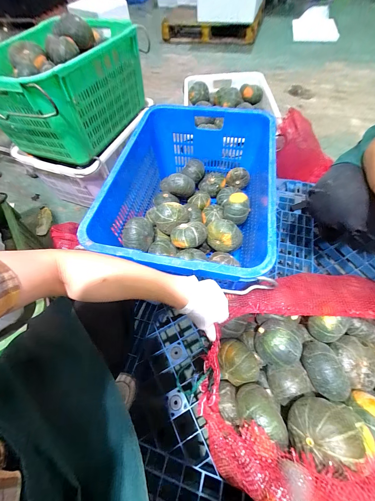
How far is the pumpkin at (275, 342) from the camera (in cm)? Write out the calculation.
Opposite edges: (254, 342), (302, 342)
Physical size ≈ 9.4 cm
Apparent size = 302 - 254 = 48 px
Focal length ≈ 210 px
Depth = focal length × physical size / apparent size = 210 × 9.4 / 48 = 41.1 cm
